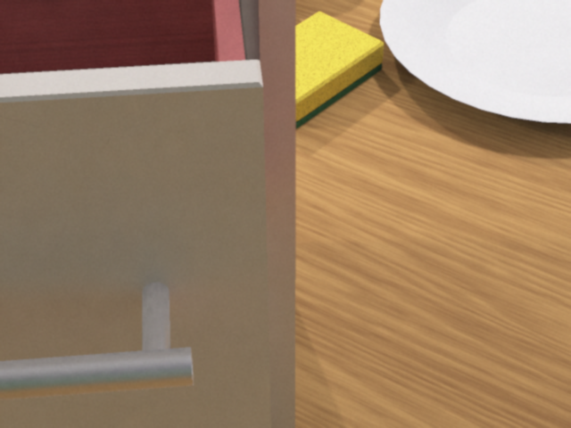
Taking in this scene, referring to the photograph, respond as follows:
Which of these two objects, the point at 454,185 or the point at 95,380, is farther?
the point at 454,185

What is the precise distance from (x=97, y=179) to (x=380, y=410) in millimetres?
354

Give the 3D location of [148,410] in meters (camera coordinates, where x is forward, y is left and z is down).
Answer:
(0.372, 0.046, 0.066)

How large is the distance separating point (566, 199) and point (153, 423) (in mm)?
444

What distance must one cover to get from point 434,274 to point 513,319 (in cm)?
5.8

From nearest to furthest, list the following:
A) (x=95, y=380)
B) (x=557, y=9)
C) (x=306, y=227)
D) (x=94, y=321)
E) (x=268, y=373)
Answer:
(x=95, y=380)
(x=94, y=321)
(x=268, y=373)
(x=306, y=227)
(x=557, y=9)

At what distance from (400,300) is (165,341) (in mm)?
378

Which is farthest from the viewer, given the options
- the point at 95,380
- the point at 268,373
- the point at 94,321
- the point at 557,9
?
the point at 557,9

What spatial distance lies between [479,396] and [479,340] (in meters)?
0.042

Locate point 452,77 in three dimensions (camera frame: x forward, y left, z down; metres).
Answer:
(0.829, -0.125, -0.103)

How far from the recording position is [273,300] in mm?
525

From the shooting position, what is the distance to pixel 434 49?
861mm

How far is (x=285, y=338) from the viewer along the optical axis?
1.787 ft

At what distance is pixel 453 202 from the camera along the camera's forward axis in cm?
74.3

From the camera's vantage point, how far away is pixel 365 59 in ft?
2.716

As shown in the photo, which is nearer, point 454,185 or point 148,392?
point 148,392

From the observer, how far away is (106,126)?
0.289 m

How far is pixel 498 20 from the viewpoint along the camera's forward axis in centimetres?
89.8

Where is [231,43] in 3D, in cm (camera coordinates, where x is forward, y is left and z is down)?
(34.9, 1.7, -5.4)

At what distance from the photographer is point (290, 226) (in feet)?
1.617

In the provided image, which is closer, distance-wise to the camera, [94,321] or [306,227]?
[94,321]

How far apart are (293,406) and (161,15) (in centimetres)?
23.3

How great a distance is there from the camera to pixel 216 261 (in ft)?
1.073
